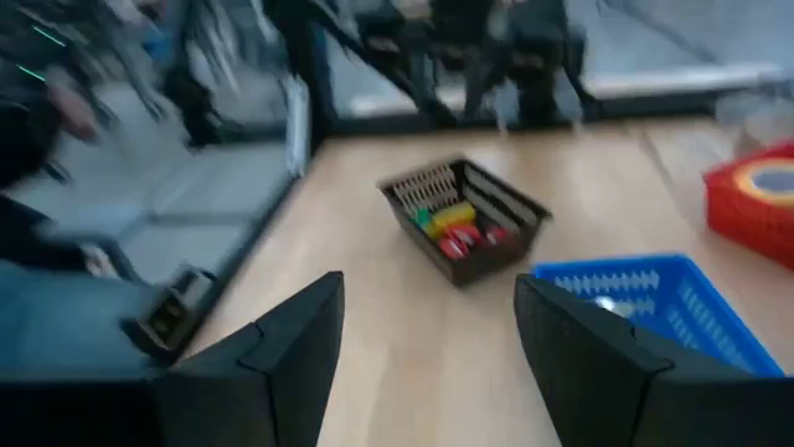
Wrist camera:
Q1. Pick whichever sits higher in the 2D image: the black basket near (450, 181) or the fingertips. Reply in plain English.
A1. In the 2D image, the black basket near (450, 181) appears higher than the fingertips.

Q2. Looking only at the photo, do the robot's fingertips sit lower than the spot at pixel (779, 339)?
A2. Nope.

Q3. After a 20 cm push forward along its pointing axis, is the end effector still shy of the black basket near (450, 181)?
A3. yep

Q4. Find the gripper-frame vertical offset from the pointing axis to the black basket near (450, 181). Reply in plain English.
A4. The up/down offset of the black basket near (450, 181) from the tool axis, in the gripper's frame, is 0.066 m down.

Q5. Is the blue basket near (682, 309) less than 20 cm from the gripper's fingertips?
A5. nope

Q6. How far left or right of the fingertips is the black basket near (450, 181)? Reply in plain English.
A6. The sideways correction needed to align the end effector with the black basket near (450, 181) is 0.054 m to the right.

